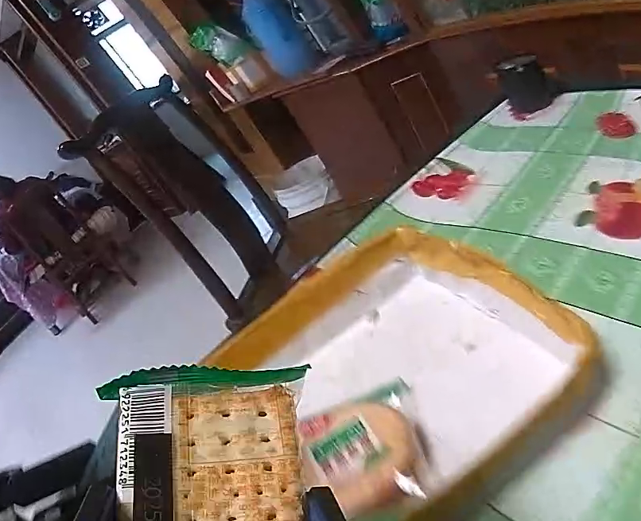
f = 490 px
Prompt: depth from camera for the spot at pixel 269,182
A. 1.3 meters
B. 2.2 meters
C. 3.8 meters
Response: B

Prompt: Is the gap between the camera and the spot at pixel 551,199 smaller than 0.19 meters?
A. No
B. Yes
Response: A

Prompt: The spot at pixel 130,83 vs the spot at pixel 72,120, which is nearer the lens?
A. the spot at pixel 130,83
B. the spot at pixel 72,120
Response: A

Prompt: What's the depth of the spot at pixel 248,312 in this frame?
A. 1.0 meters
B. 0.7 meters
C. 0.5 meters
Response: A

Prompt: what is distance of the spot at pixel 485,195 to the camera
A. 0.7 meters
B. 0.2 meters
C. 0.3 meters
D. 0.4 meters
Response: D

